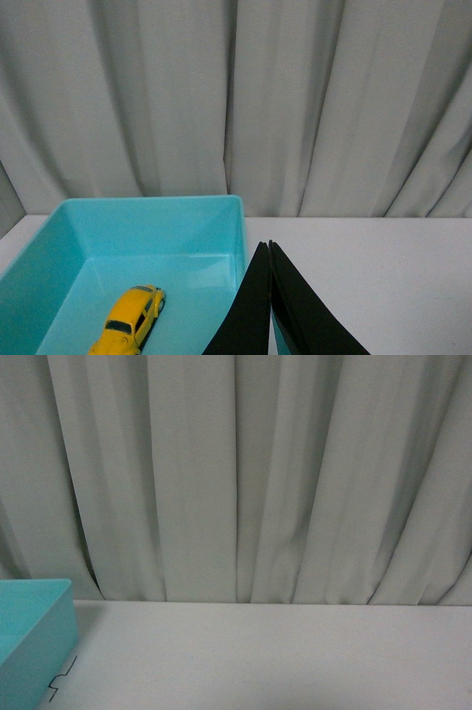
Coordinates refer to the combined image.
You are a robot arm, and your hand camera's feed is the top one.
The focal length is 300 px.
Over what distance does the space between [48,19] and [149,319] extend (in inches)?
14.38

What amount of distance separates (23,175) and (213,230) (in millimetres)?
325

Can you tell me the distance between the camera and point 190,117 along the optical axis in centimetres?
39.9

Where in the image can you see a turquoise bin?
[154,209]

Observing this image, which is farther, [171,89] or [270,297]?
[171,89]

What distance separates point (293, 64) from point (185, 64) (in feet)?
0.438

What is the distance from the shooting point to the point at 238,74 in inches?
14.62

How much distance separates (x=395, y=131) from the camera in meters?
0.416

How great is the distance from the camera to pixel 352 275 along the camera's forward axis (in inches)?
16.49

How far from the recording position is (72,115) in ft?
1.342

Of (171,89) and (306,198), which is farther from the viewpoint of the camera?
(306,198)

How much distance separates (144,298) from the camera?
0.332 m

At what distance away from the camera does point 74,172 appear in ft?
1.561

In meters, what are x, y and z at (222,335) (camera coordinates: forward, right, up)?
(0.061, -0.003, -0.032)

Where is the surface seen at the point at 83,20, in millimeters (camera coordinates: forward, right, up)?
(332, -173, 183)

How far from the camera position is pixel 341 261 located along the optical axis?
440 millimetres

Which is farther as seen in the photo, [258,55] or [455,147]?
[455,147]

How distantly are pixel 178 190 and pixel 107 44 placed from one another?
22.7 cm

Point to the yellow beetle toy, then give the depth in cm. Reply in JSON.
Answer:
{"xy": [131, 319], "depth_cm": 30.4}
